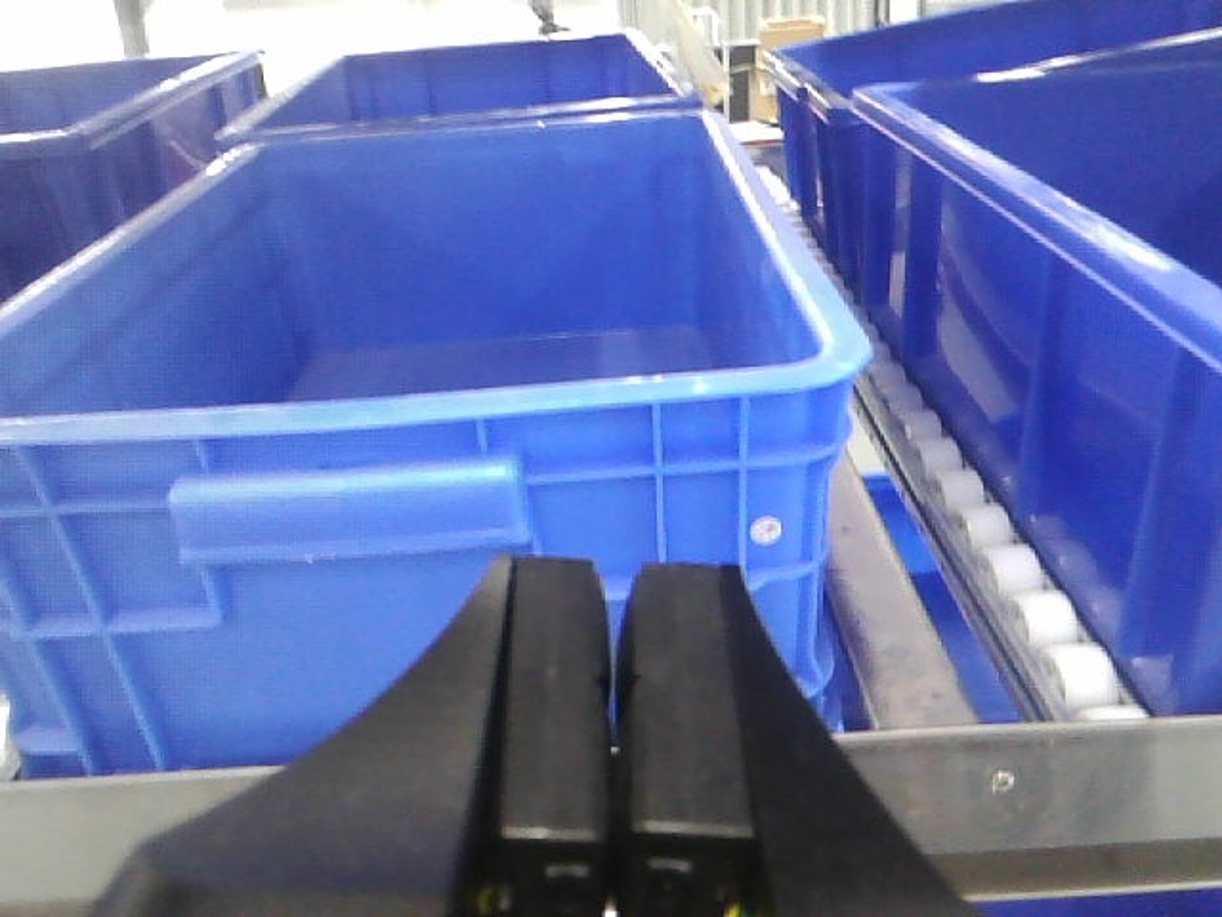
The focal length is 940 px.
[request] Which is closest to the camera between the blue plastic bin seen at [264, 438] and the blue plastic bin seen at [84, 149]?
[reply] The blue plastic bin seen at [264, 438] sits closer.
